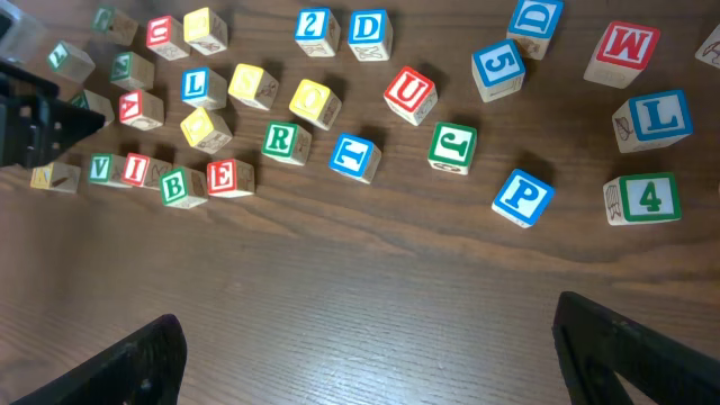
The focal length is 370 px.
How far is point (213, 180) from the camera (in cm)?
32.9
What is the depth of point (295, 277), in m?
0.325
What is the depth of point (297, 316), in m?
0.320
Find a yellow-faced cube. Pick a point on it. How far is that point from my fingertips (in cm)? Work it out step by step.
Where the fingertips would meet: at (355, 334), depth ≈ 9.5 cm
Yellow-faced cube: at (315, 101), depth ≈ 30.8 cm
Ahead = object depth - fingertip depth = 30.8 - 9.5 = 21.3 cm
Right of the fingertips ≈ -3.4 cm
Down from the fingertips ≈ -11.8 cm
Distance = sqrt(ahead^2 + right^2 + down^2) = sqrt(21.3^2 + (-3.4)^2 + (-11.8)^2) = 24.6 cm
